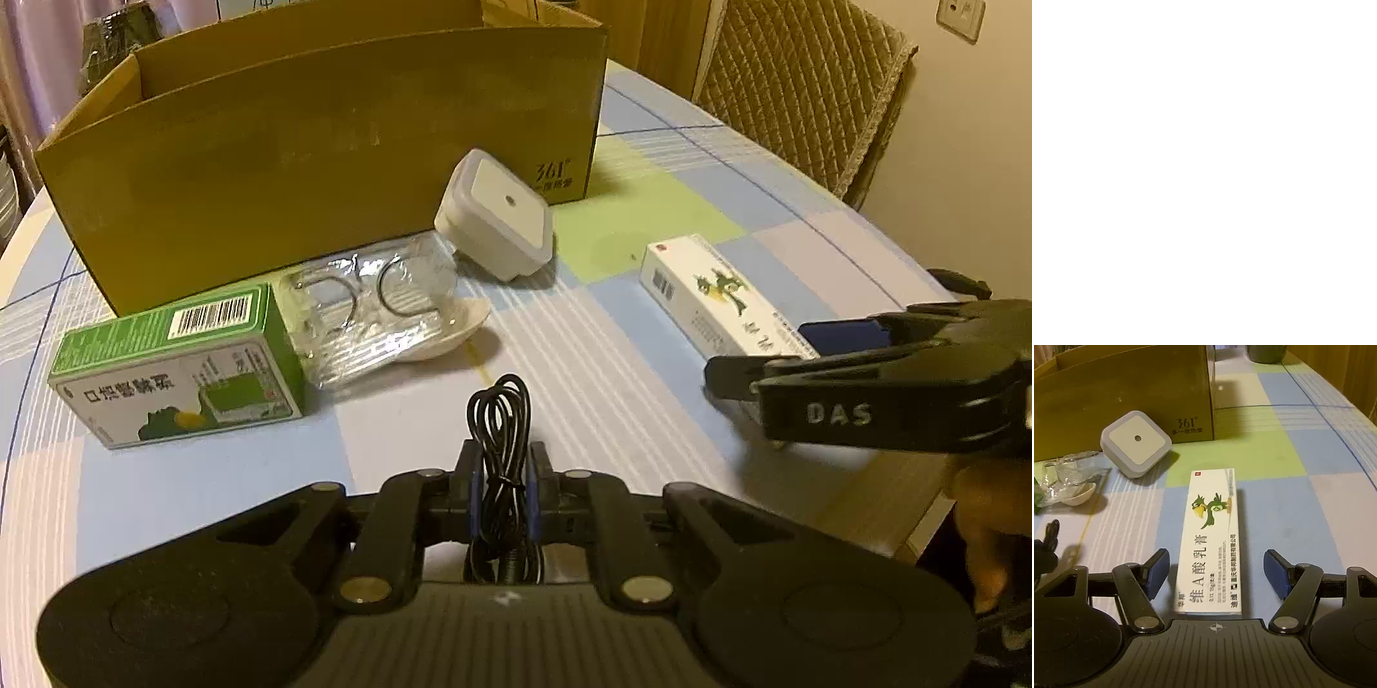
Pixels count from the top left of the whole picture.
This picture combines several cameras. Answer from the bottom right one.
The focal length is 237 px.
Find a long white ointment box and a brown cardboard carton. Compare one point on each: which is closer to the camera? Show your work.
Long white ointment box: pixel (1209, 544), depth ≈ 14.1 cm
Brown cardboard carton: pixel (1105, 411), depth ≈ 25.2 cm
Depths: 14.1 < 25.2
Answer: long white ointment box
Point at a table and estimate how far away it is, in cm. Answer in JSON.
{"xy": [1359, 500], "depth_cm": 20.6}
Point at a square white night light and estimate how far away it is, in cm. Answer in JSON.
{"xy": [1136, 444], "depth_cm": 23.5}
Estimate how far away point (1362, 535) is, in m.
0.18
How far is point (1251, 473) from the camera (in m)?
0.24
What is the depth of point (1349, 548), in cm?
17.1
